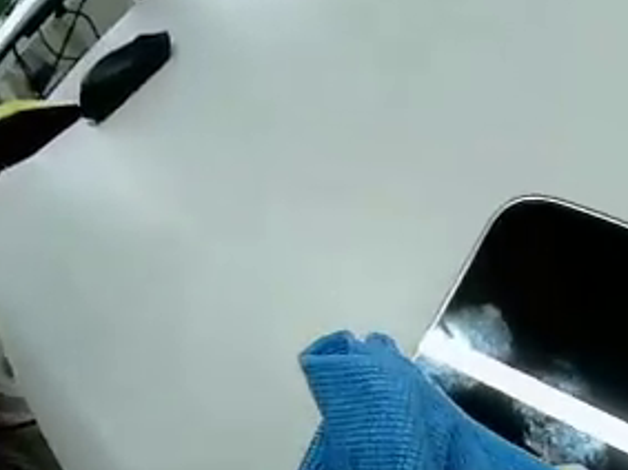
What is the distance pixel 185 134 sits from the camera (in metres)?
0.29

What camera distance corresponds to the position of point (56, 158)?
15.72 inches

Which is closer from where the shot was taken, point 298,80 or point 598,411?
point 598,411

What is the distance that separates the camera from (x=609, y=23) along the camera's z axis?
0.20 metres

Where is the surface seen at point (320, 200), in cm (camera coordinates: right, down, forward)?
(0.3, -1.5, 20.6)

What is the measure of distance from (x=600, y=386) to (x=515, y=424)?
28mm

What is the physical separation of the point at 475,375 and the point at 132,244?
7.94 inches

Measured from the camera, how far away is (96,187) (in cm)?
31.8

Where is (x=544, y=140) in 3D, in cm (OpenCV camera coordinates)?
(9.3, -4.1, 17.3)

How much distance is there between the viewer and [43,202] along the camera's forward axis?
36.2 cm

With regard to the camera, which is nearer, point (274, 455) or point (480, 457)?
point (480, 457)

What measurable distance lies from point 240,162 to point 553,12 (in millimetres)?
192

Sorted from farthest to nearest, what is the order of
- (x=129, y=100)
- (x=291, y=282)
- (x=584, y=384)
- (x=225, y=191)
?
1. (x=129, y=100)
2. (x=225, y=191)
3. (x=291, y=282)
4. (x=584, y=384)

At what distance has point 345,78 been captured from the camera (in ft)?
0.82

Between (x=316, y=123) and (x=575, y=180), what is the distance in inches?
5.18

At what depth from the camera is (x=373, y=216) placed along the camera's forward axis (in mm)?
189

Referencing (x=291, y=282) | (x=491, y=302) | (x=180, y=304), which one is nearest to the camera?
(x=491, y=302)

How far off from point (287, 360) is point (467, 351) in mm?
67

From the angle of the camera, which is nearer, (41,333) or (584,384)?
(584,384)

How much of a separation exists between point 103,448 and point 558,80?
0.27 meters

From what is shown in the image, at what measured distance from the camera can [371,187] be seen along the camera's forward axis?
19.8 cm

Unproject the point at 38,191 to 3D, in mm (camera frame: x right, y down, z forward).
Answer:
(-257, -47, 380)

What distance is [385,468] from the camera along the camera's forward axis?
0.305ft
